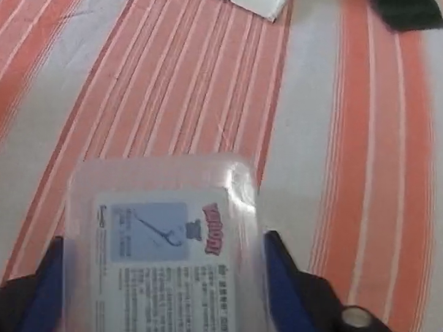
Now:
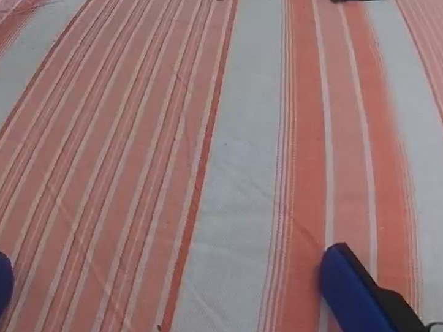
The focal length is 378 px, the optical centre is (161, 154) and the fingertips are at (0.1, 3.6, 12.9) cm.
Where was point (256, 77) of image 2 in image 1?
[305, 136]
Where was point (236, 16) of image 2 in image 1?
[288, 48]
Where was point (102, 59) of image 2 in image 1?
[144, 98]
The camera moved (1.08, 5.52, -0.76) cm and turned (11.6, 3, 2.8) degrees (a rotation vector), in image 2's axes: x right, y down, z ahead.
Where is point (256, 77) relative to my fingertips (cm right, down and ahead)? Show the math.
Same point in image 1: (305, 136)
Lens distortion: small
Without the rotation = (305, 136) rotated by (-11.6, -3, -2.8) degrees = (285, 206)
Parallax in y = 206 - 77 = 129 px
Pixels from centre = 206 - 154 = 52 px
Depth = (focal length · move down - pixels from centre · move ahead) / parallax = (378 · 5.52 - 52 · (-0.76)) / 129 = (2086.56 - (-39.52)) / 129 = 2126.08 / 129 = 16.5 cm
Right of the camera ≈ 4.3 cm
Down from the camera ≈ -3.5 cm
Offset = (right, down, depth) - fingertips = (4.3, -3.5, 16.5) - (0.1, 3.6, 12.9) = (4.2, -7.1, 3.6) cm
Between the fingers? no
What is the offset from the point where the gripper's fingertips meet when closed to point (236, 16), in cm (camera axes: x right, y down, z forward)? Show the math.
Same point in image 1: (288, 48)
Lens distortion: noticeable, but triangulation still works here
Without the rotation = (288, 48) rotated by (-11.6, -3, -2.8) degrees = (259, 123)
Parallax in y = 123 - 16 = 107 px
Pixels from centre = 123 - 154 = -31 px
Depth = (focal length · move down - pixels from centre · move ahead) / parallax = (378 · 5.52 - (-31) · (-0.76)) / 107 = (2086.56 - 23.56) / 107 = 2063 / 107 = 19.3 cm
Right of the camera ≈ 4.1 cm
Down from the camera ≈ -7.5 cm
Offset = (right, down, depth) - fingertips = (4.1, -7.5, 19.3) - (0.1, 3.6, 12.9) = (4.0, -11.1, 6.4) cm
Between the fingers? no
